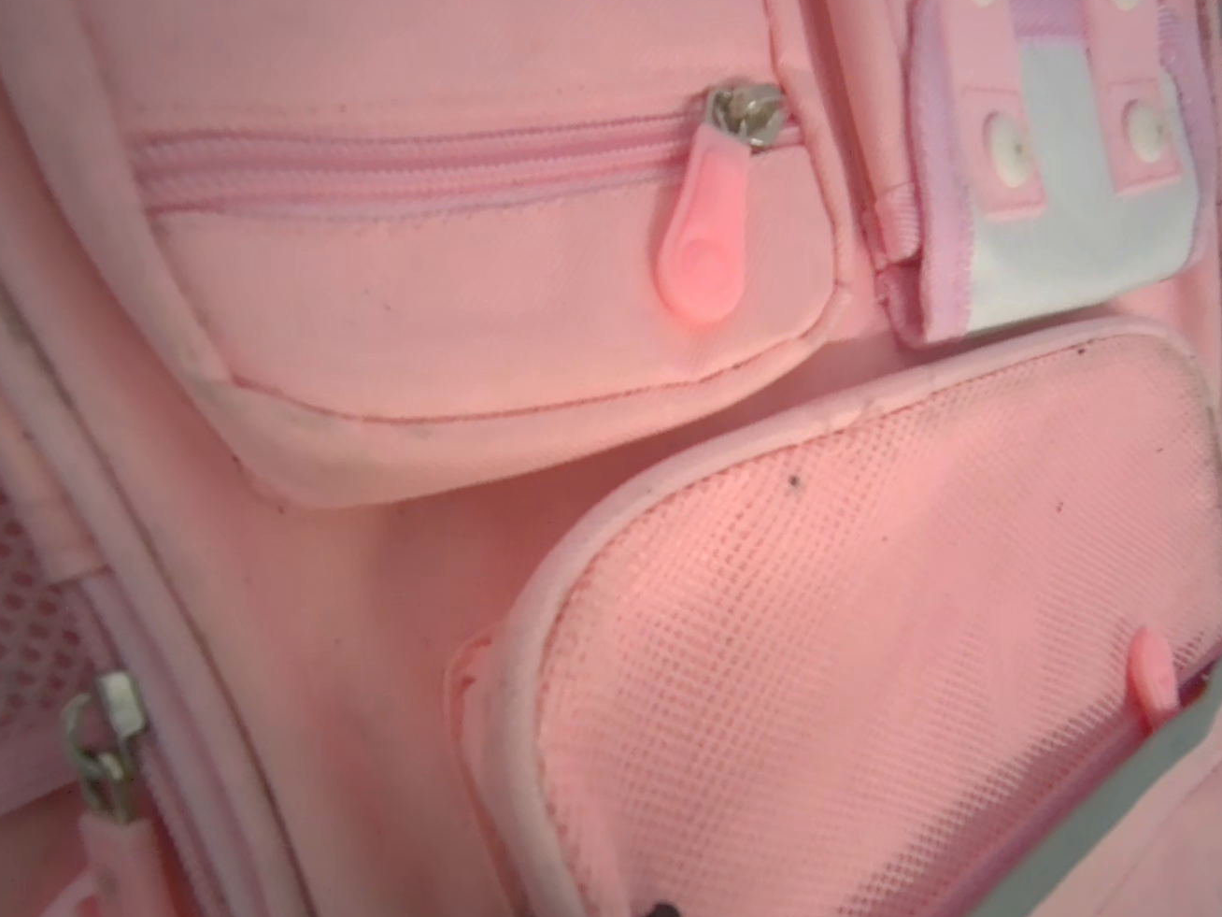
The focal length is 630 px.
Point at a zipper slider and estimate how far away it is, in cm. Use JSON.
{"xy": [703, 258], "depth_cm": 9.9}
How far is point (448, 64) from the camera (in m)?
0.08
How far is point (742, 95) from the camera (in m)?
0.10
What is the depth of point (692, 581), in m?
0.09
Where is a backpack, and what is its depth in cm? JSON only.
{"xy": [497, 465], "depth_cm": 8.6}
